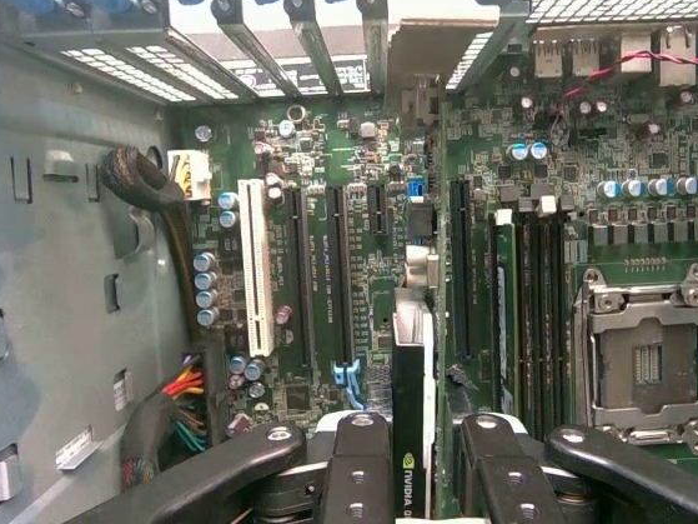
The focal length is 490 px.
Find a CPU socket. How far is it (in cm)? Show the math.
Pixel: (647, 339)
Opposite edges: (644, 287), (649, 443)
Size in pixels = √((649 − 644)² + (443 − 287)²) = 156 px
Physical size ≈ 8.2 cm
Distance from the camera = focal length × physical size ÷ size in pixels = 490 × 8.2 ÷ 156 = 25.8 cm
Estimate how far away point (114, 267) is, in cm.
19.3
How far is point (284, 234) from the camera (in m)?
0.248
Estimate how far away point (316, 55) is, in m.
0.174
